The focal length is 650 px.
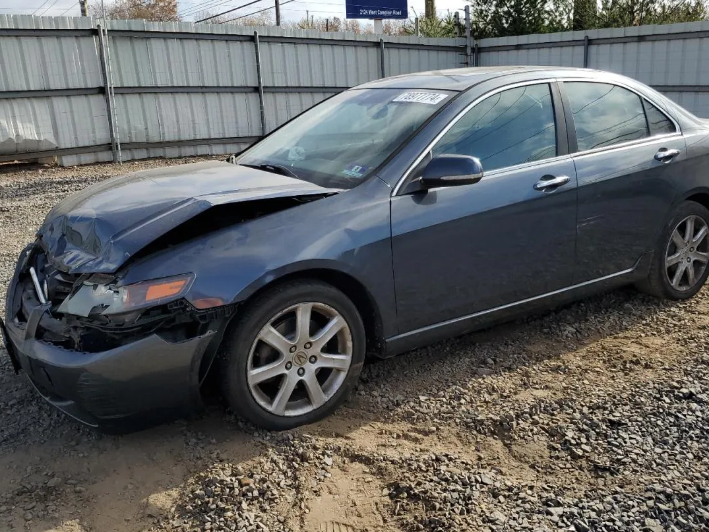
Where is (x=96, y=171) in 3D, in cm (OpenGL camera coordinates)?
(-444, 164, -1128)

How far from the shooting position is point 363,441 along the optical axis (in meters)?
3.00

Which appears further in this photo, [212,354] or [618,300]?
[618,300]

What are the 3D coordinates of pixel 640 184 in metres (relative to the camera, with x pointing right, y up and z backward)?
(1.80, 0.52, -4.01)

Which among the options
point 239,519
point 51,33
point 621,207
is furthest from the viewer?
point 51,33

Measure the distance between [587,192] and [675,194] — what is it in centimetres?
85

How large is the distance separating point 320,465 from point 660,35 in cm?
1211

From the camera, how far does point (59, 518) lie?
2570 millimetres

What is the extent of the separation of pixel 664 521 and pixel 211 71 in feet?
40.5

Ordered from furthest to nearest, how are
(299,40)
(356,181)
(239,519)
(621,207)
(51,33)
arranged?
1. (299,40)
2. (51,33)
3. (621,207)
4. (356,181)
5. (239,519)

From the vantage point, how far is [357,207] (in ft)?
10.2

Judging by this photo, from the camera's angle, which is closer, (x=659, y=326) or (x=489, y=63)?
(x=659, y=326)

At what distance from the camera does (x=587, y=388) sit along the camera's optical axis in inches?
133

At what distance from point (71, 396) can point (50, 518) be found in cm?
46

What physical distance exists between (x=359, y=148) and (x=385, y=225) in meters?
0.63

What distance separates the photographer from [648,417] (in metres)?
3.05

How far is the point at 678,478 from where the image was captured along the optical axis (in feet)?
8.44

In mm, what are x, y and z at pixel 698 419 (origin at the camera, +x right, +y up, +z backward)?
(1610, -720, -3000)

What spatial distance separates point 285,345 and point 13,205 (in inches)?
283

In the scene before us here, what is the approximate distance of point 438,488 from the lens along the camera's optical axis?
261cm

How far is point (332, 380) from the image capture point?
123 inches

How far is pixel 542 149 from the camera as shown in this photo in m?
3.72

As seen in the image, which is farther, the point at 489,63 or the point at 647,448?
the point at 489,63
